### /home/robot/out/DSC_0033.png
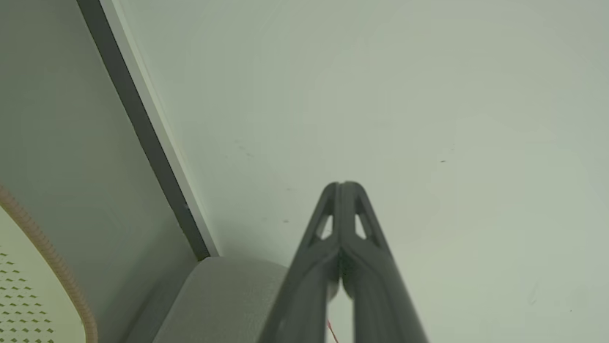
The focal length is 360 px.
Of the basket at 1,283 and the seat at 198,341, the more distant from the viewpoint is the seat.
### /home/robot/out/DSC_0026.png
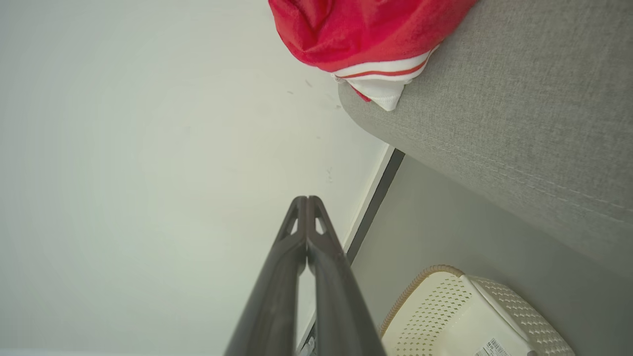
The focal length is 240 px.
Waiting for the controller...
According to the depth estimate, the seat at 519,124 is 5.6in from the camera.
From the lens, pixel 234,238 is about 29.9in away.
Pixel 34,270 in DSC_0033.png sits 15.7in from the camera.
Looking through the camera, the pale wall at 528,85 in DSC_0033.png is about 22.3in away.
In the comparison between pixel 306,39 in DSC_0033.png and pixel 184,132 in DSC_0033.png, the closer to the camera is pixel 306,39 in DSC_0033.png.
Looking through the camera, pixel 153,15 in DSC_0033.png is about 24.1in away.
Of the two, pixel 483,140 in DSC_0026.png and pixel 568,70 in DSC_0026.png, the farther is pixel 483,140 in DSC_0026.png.
